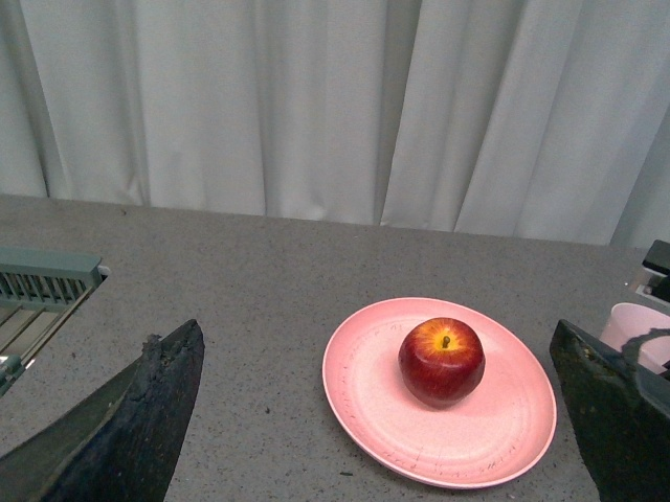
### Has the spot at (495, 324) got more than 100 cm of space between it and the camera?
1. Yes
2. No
2

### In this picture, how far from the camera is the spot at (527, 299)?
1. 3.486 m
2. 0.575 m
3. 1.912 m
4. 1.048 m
2

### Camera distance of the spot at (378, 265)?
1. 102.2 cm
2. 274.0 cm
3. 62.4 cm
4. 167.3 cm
3

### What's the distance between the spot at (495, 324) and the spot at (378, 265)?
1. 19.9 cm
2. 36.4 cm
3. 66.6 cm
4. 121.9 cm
1

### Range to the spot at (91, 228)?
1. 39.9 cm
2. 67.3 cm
2

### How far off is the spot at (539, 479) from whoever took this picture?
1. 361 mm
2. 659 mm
1

